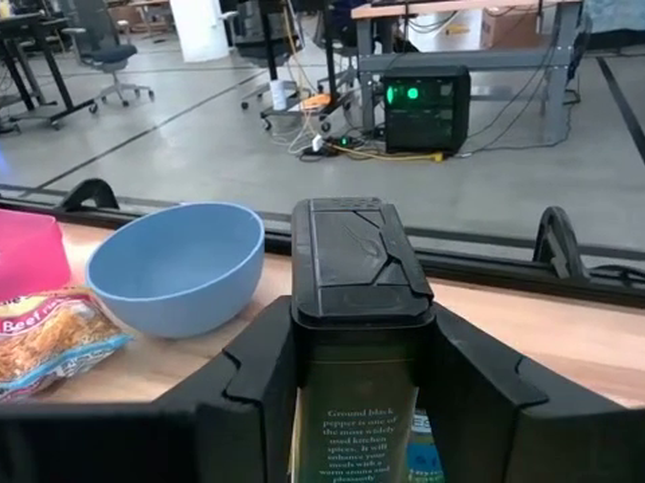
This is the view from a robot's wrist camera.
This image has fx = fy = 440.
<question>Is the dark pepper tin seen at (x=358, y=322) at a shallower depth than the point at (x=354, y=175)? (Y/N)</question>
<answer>Y</answer>
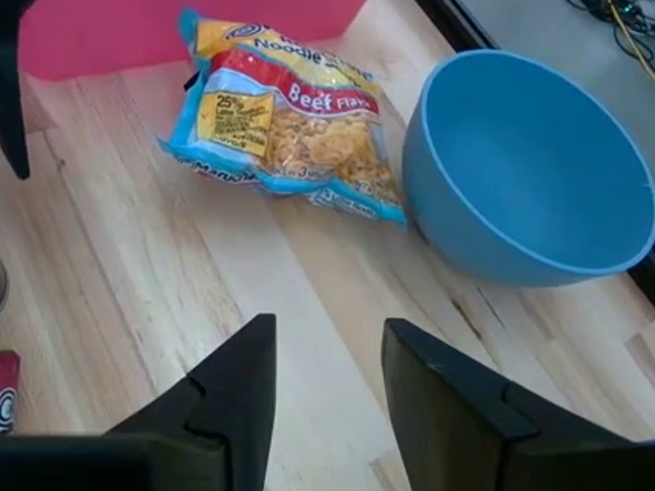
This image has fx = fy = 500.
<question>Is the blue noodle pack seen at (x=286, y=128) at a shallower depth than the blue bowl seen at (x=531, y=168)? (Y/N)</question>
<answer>Y</answer>
